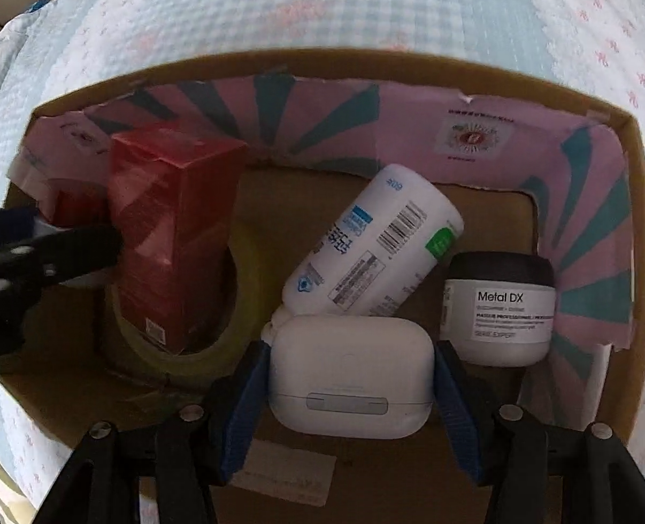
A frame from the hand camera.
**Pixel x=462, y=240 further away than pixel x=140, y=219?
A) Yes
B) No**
A

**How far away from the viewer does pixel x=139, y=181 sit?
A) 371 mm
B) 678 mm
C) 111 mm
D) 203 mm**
C

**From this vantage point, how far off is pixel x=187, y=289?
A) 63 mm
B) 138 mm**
B

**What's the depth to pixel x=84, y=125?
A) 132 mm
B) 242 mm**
A

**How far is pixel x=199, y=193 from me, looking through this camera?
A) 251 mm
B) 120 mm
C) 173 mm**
B

